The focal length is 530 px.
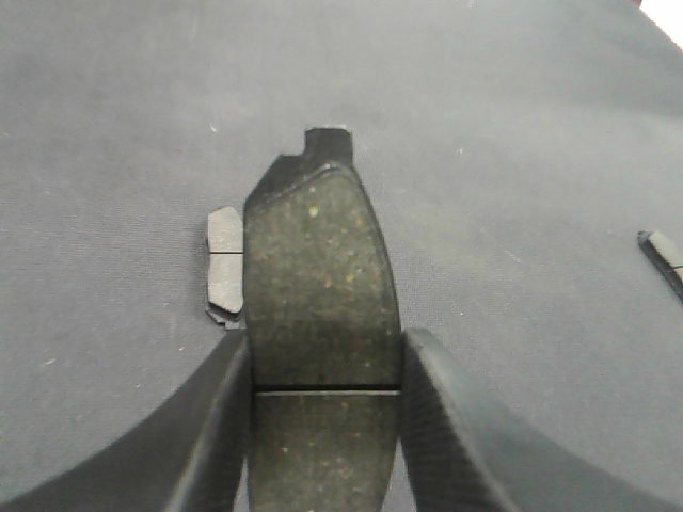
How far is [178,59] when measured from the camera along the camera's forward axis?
1.865ft

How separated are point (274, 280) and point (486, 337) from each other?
35.5cm

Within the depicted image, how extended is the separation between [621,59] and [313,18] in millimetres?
548

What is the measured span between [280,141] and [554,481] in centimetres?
47.9

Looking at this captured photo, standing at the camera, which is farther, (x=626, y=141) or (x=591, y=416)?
(x=626, y=141)

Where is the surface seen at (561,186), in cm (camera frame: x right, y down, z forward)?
(26.7, -5.4, 59.9)

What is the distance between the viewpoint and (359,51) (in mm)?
677

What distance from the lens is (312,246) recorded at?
11.6cm

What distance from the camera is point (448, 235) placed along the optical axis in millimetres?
498

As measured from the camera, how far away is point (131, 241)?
1.324ft

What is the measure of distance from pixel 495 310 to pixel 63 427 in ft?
1.10

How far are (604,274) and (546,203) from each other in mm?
96

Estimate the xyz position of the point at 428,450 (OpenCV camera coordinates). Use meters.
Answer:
(0.018, 0.039, 0.095)

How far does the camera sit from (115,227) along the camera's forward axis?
408 millimetres

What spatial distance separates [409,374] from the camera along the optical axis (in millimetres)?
114

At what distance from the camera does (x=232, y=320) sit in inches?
14.82

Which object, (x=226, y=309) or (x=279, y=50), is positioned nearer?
(x=226, y=309)

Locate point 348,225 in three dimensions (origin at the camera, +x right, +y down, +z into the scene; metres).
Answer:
(0.005, -0.002, 0.116)

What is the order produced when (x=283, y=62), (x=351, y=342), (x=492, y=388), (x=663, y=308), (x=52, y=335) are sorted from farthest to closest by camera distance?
(x=283, y=62) → (x=663, y=308) → (x=492, y=388) → (x=52, y=335) → (x=351, y=342)

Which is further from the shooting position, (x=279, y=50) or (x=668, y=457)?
(x=279, y=50)

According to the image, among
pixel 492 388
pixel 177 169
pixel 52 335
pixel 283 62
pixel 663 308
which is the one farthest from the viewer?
pixel 283 62

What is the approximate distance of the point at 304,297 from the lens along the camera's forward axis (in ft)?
0.38

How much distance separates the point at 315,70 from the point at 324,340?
550mm
